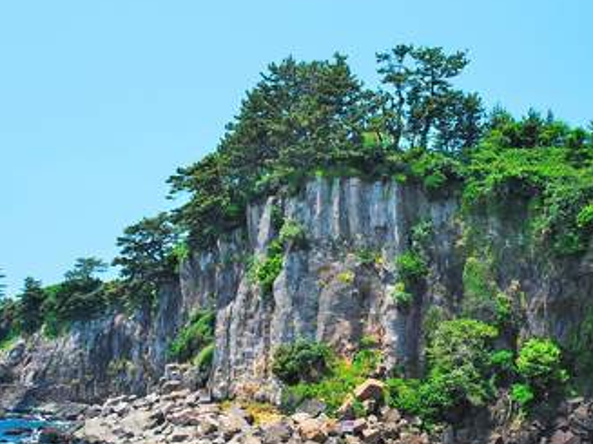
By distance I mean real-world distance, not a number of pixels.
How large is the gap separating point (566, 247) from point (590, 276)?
1924 millimetres

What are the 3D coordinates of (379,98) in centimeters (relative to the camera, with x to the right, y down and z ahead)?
(562, -832, 5379)

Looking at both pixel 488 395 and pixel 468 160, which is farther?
pixel 468 160

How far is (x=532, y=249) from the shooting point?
141 ft

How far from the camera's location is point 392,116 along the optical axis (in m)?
53.4

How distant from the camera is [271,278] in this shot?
52.2m

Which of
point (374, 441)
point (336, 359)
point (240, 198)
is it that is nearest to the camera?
point (374, 441)

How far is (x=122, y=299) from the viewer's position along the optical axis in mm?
82648

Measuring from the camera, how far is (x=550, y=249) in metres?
41.7

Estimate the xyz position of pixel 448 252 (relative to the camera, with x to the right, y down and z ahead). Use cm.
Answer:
(895, 182, 4655)

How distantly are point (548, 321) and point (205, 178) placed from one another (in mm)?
31590

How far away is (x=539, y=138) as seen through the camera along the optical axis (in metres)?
55.9

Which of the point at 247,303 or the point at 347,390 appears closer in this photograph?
the point at 347,390

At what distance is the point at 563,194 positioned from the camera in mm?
41053

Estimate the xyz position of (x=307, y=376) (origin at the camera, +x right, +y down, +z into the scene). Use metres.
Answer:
(0.66, 8.76, 46.00)

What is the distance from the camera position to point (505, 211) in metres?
44.7

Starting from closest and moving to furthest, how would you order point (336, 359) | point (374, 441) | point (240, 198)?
point (374, 441)
point (336, 359)
point (240, 198)

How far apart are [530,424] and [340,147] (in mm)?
20493

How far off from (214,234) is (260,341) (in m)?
14.5

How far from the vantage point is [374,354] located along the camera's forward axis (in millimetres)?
45479

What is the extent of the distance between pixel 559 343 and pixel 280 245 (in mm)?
19869

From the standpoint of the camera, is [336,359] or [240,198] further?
[240,198]

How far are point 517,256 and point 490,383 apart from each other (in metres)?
7.42
